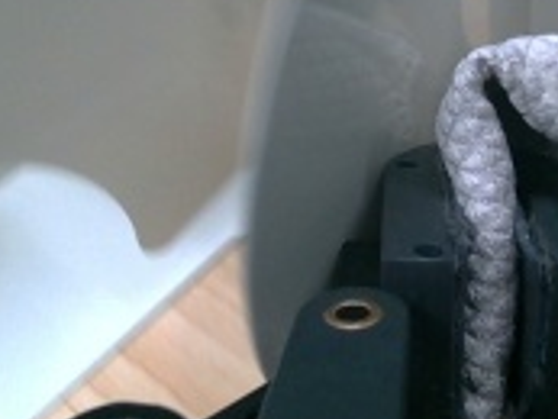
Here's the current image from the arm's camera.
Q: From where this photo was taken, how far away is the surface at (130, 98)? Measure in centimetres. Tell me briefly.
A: The surface at (130, 98) lies at roughly 18.0 centimetres from the camera.
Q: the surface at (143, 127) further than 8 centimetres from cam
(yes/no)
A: yes
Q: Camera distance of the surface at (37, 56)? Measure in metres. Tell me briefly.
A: In camera coordinates, the surface at (37, 56) has a depth of 0.153 metres.
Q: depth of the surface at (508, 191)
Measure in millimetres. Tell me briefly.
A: Looking through the camera, the surface at (508, 191) is about 89 millimetres away.
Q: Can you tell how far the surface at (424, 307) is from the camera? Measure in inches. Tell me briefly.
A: The distance between the lens and the surface at (424, 307) is 3.1 inches.
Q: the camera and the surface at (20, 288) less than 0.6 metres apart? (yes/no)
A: yes
